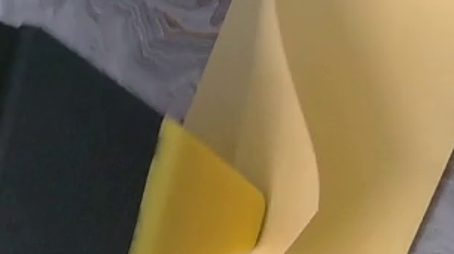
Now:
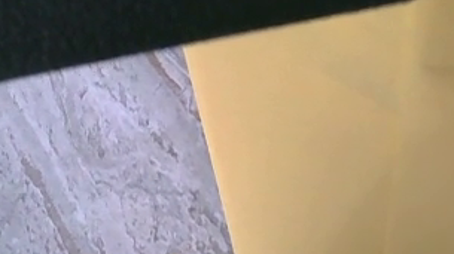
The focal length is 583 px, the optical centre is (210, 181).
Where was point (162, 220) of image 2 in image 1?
out of view
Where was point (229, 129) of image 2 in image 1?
out of view
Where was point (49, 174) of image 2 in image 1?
out of view
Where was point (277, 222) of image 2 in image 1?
out of view
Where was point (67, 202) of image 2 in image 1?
out of view
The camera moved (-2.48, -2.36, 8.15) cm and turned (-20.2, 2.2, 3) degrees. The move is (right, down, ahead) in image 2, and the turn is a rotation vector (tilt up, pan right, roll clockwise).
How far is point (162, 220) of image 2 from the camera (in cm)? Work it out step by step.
In image 1: out of view, so can't triangulate
Depth ≈ 13.1 cm
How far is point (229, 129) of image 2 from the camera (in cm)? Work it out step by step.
In image 1: out of view, so can't triangulate
Depth ≈ 11.5 cm
